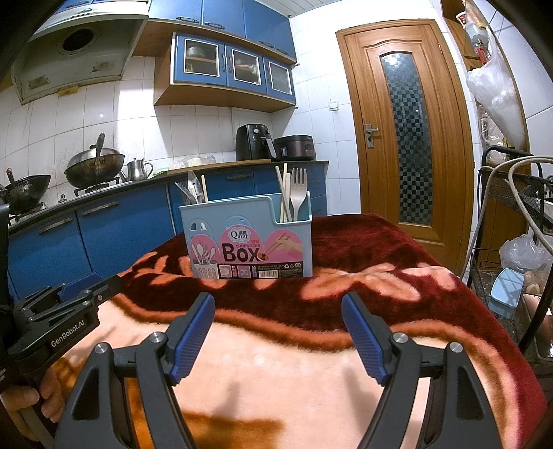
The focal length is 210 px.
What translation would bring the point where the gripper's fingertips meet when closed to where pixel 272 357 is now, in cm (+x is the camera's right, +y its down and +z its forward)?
(-0.5, 5.8, 2.3)

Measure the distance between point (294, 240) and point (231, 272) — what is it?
10.1 centimetres

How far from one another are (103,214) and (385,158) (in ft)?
5.287

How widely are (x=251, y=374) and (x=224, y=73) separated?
1449 mm

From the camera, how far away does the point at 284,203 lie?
310 millimetres

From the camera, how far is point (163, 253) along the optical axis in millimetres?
426

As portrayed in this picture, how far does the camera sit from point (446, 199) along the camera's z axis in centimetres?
105.4

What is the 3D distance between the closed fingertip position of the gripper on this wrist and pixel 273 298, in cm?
11.1

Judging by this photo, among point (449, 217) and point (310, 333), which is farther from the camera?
point (449, 217)

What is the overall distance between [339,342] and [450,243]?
1.490 meters

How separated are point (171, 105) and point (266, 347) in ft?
4.920

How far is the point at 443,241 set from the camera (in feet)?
3.734

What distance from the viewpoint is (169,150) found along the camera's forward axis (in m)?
1.137

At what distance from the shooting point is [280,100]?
1394 millimetres

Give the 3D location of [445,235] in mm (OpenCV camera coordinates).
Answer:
(1157, -33, 1122)

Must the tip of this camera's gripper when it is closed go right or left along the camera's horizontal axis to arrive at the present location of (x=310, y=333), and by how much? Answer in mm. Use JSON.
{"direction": "right", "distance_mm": 28}

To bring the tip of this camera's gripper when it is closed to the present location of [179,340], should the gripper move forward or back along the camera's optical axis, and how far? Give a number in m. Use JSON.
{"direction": "back", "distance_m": 0.059}

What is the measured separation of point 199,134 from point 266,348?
1480 millimetres

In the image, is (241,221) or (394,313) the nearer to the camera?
(394,313)

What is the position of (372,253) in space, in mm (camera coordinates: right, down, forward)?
(156, 23, 323)

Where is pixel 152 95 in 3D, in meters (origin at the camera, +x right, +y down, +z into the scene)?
(-0.795, -0.925, 0.948)

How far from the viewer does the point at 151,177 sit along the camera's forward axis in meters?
1.051

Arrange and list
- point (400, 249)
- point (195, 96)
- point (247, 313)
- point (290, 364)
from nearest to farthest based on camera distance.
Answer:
point (290, 364), point (247, 313), point (400, 249), point (195, 96)

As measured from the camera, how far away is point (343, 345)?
0.503 ft

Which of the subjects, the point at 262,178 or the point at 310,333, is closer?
the point at 310,333

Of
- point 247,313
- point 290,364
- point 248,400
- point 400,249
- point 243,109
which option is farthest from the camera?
point 243,109

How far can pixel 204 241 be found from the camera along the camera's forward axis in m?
0.289
